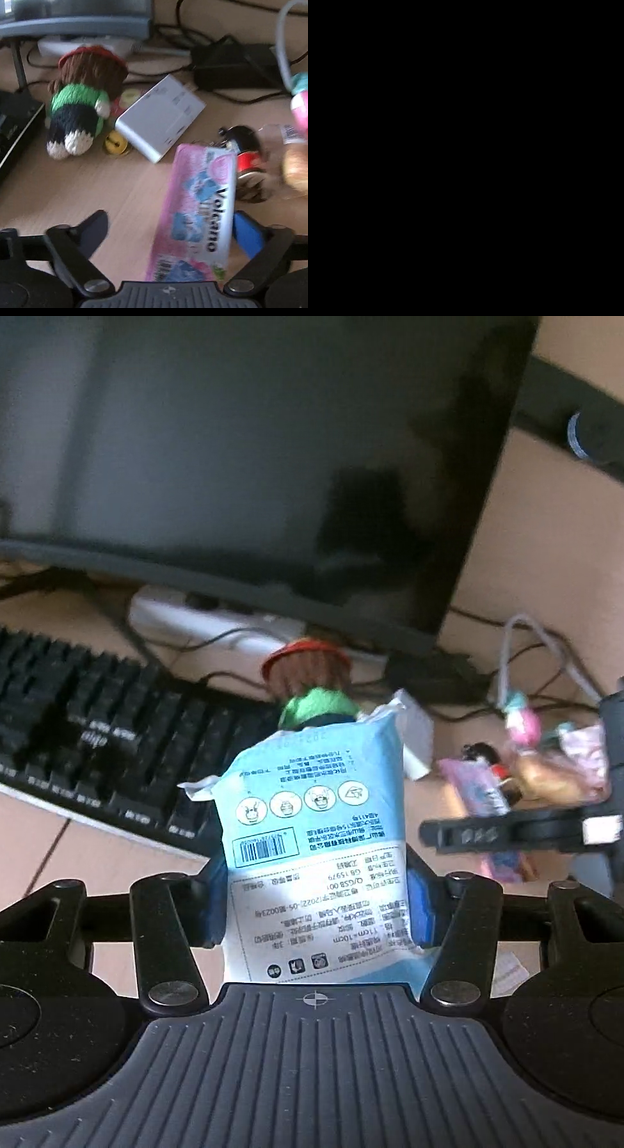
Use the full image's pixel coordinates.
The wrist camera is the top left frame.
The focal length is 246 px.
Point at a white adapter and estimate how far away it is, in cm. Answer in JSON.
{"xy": [162, 118], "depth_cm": 20.7}
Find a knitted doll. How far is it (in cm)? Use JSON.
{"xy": [80, 105], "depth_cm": 19.8}
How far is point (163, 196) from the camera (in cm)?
18.7
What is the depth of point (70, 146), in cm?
18.8
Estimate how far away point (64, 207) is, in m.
0.184
